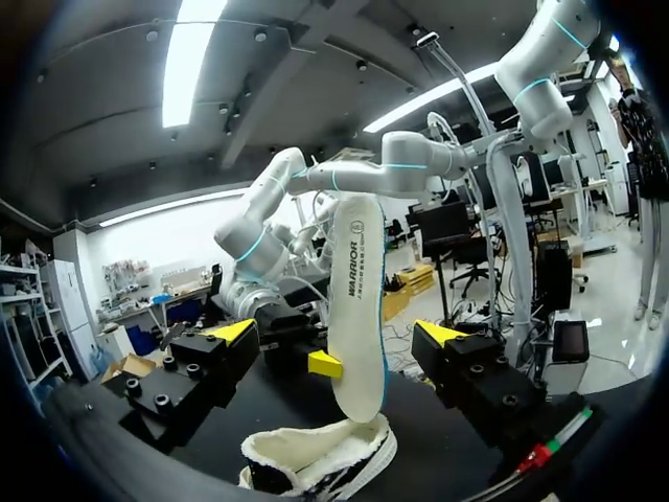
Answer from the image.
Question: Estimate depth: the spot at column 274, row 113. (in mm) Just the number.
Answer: 3326

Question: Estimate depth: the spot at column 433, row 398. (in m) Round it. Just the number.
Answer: 0.25

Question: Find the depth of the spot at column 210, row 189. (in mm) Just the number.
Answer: 3937

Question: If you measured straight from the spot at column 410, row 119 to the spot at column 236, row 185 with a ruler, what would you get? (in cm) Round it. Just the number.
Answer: 401

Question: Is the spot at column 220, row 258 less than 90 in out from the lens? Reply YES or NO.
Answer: NO

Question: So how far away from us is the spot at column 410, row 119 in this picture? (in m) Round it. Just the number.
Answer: 4.04

